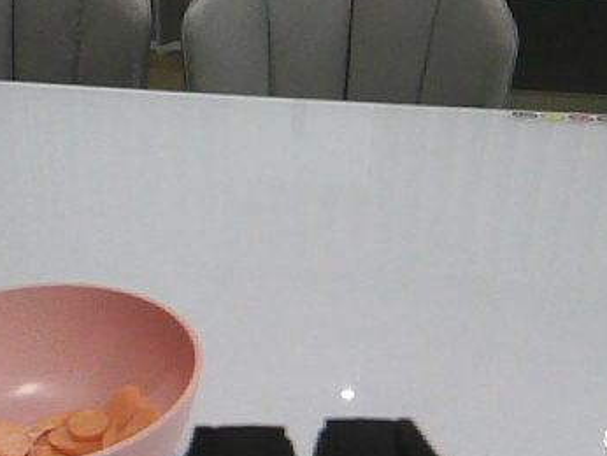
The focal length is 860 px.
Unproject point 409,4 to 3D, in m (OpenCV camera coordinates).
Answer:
(0.157, -0.332, 1.300)

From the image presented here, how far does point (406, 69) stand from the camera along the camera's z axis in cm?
131.6

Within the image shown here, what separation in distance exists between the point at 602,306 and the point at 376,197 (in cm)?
20.4

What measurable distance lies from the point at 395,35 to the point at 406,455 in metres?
1.255

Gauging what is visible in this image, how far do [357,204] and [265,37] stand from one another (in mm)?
707

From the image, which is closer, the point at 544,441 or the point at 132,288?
the point at 544,441

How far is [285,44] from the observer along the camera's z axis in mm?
1325

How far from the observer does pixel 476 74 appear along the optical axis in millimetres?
1238

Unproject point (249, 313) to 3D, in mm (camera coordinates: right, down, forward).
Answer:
(-32, 50, 507)

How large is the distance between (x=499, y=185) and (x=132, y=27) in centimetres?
73.6

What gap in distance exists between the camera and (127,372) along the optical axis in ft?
1.320

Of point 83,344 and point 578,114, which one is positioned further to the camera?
point 578,114

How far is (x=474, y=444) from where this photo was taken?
406 millimetres

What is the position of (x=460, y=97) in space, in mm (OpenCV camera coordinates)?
(227, -189, 1261)

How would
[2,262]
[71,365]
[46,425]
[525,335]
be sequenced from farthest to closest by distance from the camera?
1. [2,262]
2. [525,335]
3. [71,365]
4. [46,425]

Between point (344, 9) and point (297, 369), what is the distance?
97.2cm

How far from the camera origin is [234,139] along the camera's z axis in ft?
2.571

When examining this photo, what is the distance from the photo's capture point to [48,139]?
76.0cm

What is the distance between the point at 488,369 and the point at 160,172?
1.126 feet

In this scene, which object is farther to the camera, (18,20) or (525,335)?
(18,20)

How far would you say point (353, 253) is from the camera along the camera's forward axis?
58.5cm

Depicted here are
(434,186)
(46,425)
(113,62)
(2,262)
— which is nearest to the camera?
(46,425)

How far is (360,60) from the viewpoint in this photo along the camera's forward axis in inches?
52.85
